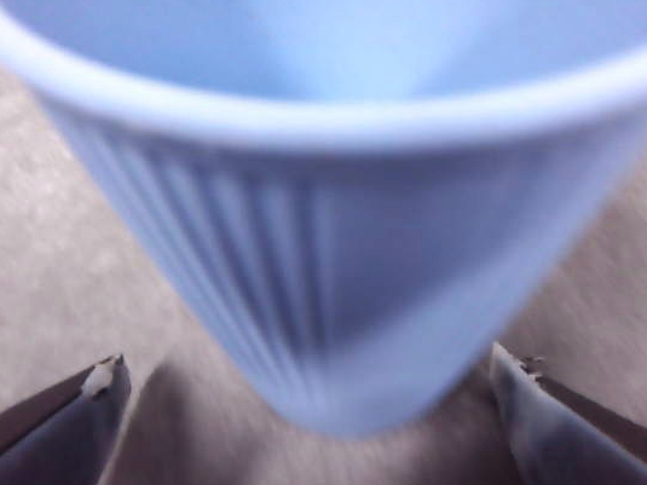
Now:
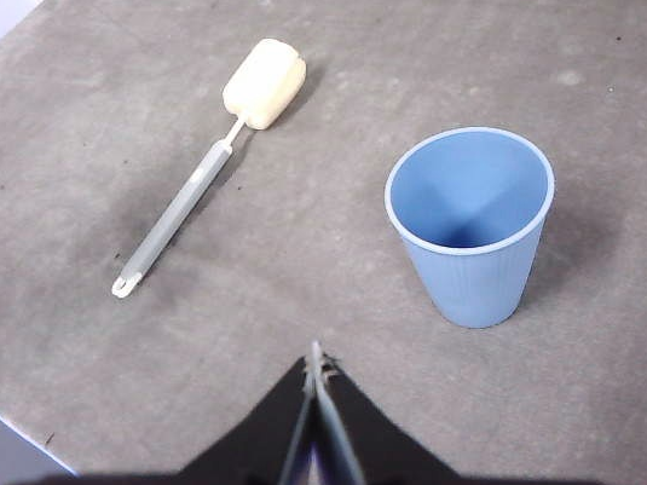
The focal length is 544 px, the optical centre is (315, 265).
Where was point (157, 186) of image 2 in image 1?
out of view
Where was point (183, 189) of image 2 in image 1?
out of view
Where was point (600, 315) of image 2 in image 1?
[639, 404]
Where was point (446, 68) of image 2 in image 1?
out of view
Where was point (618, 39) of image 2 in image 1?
out of view
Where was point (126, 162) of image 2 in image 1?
out of view
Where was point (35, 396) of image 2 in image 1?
out of view
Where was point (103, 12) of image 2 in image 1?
out of view
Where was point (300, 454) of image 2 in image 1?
on the gripper
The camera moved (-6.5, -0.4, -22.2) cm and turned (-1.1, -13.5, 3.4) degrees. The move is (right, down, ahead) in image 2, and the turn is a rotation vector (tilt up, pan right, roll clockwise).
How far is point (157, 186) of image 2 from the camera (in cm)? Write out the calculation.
In image 1: out of view, so can't triangulate
Depth ≈ 51.8 cm
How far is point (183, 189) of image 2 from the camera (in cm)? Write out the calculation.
In image 1: out of view, so can't triangulate
Depth ≈ 48.5 cm
